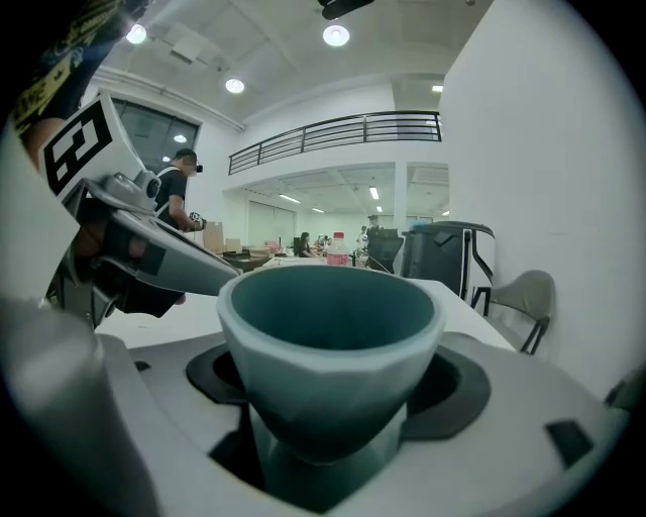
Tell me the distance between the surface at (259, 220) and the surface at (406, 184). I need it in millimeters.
5549mm
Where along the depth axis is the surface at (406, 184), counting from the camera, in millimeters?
2331mm
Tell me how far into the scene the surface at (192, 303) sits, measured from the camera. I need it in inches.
9.6in
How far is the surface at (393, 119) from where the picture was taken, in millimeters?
2378mm
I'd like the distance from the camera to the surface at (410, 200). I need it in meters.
4.758m
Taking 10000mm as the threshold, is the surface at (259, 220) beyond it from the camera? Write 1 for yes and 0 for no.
0
